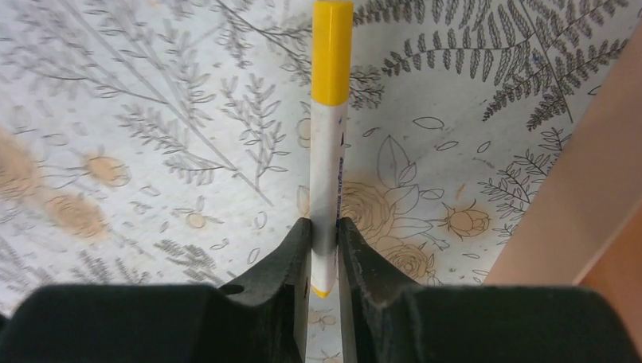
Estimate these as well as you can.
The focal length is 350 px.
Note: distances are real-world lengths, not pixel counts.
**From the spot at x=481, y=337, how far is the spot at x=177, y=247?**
18 centimeters

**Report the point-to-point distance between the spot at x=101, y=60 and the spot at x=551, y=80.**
17 centimeters

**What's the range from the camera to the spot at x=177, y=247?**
19 centimeters

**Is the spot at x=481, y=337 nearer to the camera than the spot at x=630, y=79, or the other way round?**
The spot at x=481, y=337

